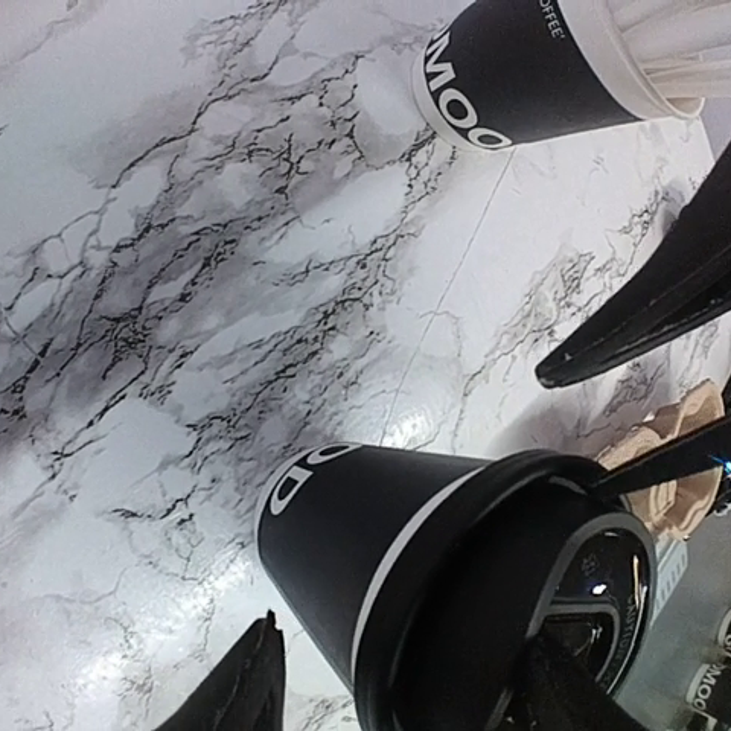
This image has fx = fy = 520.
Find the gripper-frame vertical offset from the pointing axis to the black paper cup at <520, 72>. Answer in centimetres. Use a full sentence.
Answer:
For the arm to point straight at the black paper cup at <520, 72>, its up/down shift in the tool frame is 12.1 cm up.
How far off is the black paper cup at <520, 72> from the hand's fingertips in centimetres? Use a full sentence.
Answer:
The straight-line distance between the gripper tips and the black paper cup at <520, 72> is 18.5 cm.
